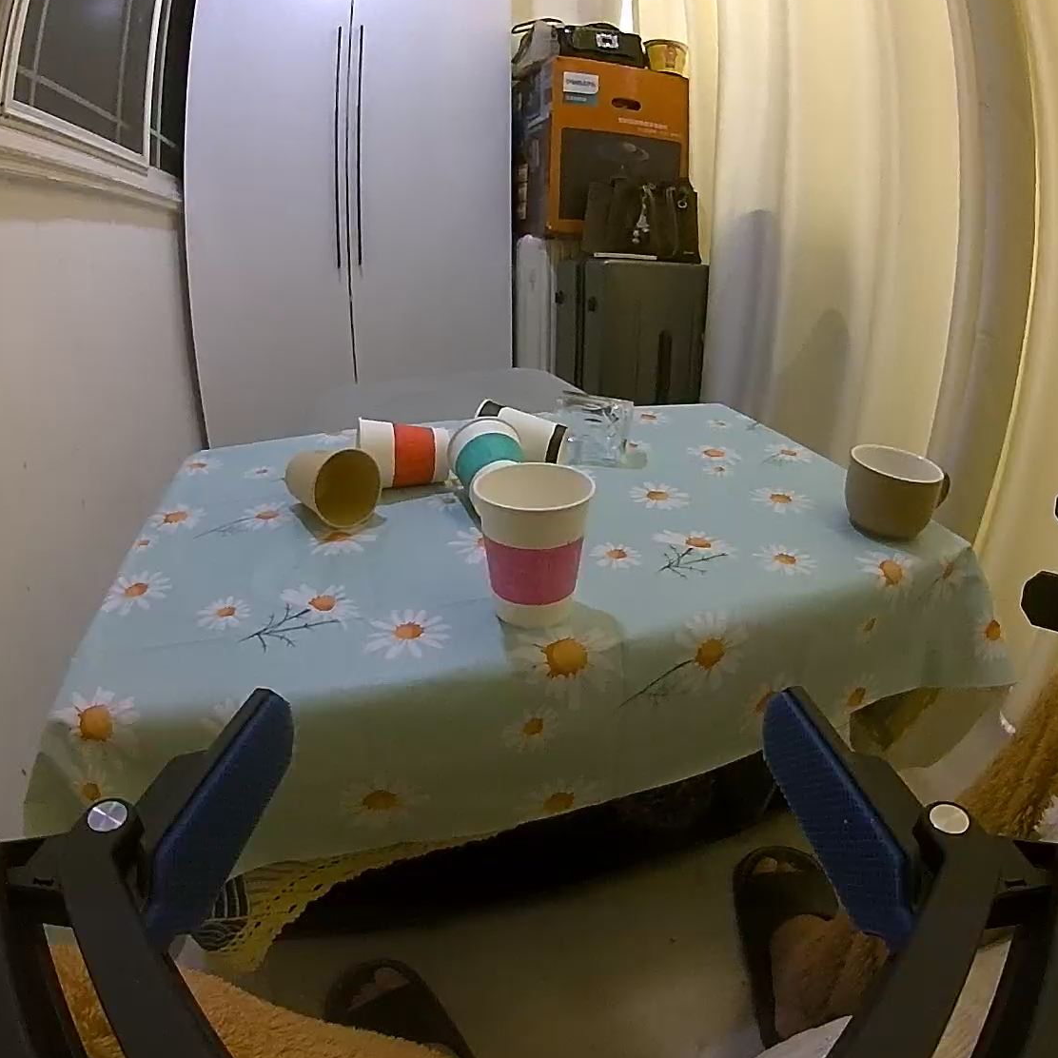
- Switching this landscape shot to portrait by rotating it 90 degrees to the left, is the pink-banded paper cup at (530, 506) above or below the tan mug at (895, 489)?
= below
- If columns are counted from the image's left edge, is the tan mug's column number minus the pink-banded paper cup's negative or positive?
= positive
